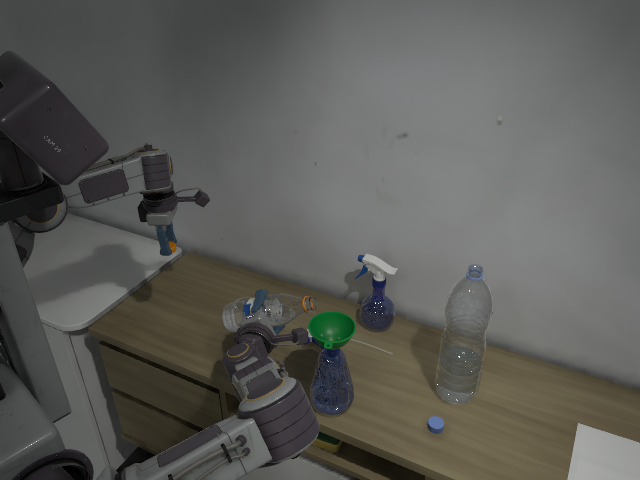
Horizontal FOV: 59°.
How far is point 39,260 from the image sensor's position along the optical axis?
1643 millimetres

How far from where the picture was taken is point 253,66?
128.9 cm

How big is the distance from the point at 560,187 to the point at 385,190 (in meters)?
0.369

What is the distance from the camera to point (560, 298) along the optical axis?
120.4 centimetres

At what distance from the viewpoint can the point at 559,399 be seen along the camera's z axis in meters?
1.191

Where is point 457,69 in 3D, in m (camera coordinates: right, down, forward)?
(0.263, -0.326, 1.078)

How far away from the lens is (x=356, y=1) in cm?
110.7

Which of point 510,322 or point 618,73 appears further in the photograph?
point 510,322

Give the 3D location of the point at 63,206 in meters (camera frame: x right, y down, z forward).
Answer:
(-0.425, -0.055, 0.935)

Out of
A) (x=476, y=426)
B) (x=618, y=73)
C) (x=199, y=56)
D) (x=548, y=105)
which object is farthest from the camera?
(x=199, y=56)

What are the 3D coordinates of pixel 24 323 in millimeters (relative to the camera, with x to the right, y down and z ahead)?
(-370, 105, 706)

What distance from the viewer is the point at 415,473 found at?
1.169 meters

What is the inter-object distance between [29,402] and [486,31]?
93.6 centimetres

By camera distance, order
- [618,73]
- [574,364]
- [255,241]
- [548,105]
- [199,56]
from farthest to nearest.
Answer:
[255,241] → [199,56] → [574,364] → [548,105] → [618,73]

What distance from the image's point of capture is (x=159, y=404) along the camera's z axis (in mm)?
1420

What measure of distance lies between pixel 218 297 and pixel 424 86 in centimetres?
76.1

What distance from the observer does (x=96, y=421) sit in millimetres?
1603

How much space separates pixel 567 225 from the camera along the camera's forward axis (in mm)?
1122

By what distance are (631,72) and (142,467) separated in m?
0.957

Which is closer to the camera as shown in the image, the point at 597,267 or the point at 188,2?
the point at 597,267

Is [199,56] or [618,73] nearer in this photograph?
[618,73]

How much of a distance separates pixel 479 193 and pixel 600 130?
0.844 feet

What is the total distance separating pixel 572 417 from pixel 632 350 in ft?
0.638
